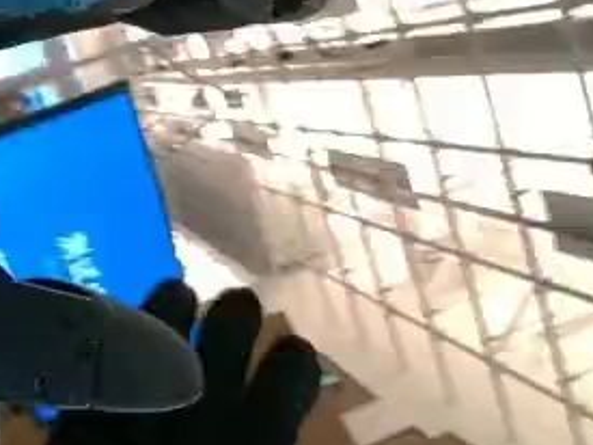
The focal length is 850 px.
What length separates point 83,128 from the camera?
1.430m

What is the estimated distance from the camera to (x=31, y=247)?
4.698 ft

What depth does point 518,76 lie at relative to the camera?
3807mm

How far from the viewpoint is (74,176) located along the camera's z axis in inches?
56.73

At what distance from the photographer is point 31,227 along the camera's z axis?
4.671 feet

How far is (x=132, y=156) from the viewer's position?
148.7 cm
